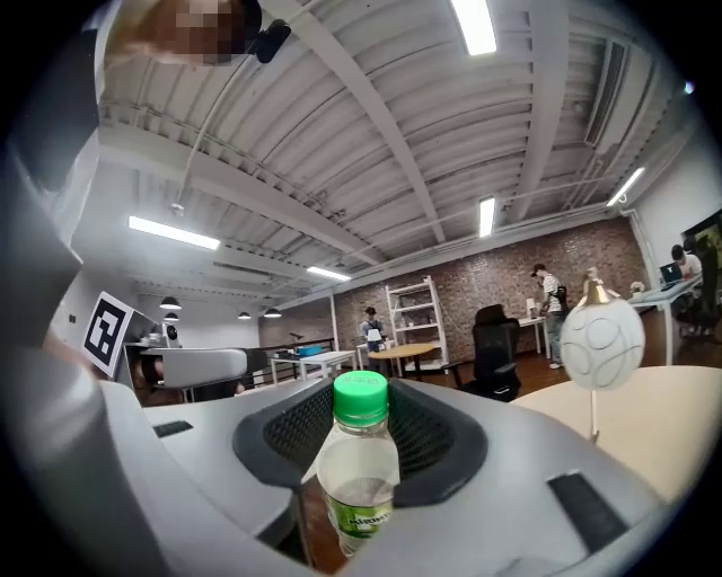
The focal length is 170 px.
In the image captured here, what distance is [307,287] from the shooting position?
5.591m

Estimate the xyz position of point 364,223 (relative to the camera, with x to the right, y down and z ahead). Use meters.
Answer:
(0.043, -1.277, 3.031)

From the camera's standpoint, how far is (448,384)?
2468mm

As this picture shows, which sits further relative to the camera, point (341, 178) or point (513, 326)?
point (341, 178)

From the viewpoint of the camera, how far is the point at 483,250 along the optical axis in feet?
10.951

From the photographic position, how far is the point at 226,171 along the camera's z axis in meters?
1.298

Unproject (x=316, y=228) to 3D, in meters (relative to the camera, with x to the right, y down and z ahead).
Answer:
(-0.696, -0.966, 2.423)

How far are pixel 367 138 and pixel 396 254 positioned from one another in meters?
3.258

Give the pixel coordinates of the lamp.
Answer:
(600, 339)

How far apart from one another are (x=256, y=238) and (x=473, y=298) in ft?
15.295

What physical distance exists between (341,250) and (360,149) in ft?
8.206

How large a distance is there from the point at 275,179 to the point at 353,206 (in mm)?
1213

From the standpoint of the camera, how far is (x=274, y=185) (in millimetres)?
1825

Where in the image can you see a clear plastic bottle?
(359, 473)

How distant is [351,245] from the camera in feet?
10.474

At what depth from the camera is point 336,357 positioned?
266.4cm

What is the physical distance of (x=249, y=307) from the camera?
5.703m

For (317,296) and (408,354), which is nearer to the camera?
(408,354)

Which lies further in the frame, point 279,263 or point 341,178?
point 279,263
